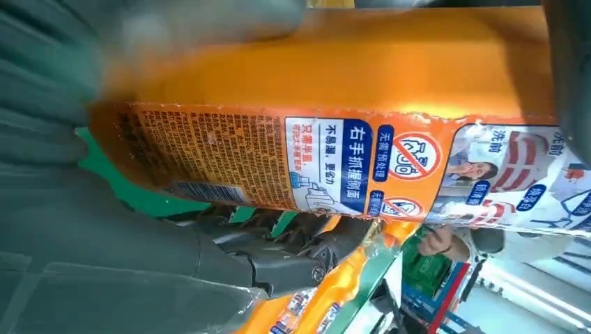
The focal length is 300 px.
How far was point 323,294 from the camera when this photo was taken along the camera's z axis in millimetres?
435

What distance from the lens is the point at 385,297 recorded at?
0.905 metres

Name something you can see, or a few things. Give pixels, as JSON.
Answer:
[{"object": "labelled bottle", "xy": [313, 91]}]

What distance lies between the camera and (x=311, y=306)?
0.424 metres
